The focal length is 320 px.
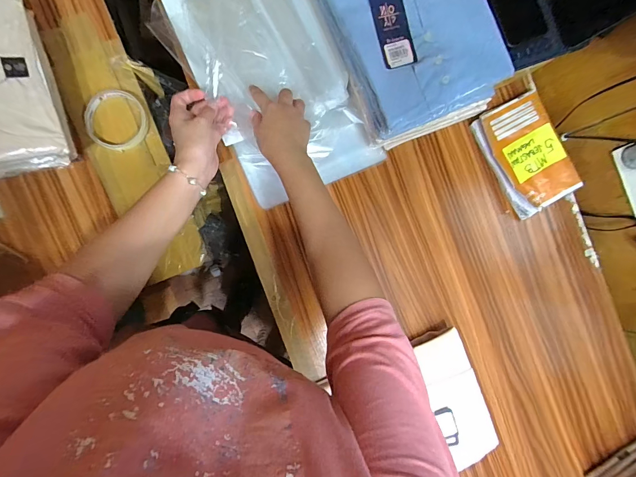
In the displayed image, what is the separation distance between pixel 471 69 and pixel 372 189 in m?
0.219

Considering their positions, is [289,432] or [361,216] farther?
[361,216]

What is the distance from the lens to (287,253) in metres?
0.513

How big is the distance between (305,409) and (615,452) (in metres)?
0.720

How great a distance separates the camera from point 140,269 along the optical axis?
352 millimetres

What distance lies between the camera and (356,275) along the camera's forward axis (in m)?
0.334

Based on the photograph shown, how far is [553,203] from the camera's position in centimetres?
59.1

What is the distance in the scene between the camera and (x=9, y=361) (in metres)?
0.237

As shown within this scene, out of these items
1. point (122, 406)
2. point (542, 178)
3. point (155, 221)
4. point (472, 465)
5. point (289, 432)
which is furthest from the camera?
point (542, 178)

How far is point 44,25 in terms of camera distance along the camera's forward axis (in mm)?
463

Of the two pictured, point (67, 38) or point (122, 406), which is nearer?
point (122, 406)

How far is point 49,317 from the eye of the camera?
0.278m

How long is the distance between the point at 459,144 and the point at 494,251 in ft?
0.677

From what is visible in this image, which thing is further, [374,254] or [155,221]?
[374,254]

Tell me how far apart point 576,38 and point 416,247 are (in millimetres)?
385

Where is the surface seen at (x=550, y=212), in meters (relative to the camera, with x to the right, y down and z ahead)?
(0.434, -0.048, 0.590)

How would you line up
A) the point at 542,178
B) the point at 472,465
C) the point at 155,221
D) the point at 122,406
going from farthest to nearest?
1. the point at 542,178
2. the point at 472,465
3. the point at 155,221
4. the point at 122,406

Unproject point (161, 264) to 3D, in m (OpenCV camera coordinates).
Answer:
(-0.235, 0.039, 0.473)

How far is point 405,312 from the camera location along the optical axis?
541 millimetres

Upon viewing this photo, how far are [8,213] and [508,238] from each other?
804 mm

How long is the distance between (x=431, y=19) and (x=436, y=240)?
334mm

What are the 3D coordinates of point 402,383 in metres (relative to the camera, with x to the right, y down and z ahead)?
(0.073, 0.124, 0.271)

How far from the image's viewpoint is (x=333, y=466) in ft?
0.695
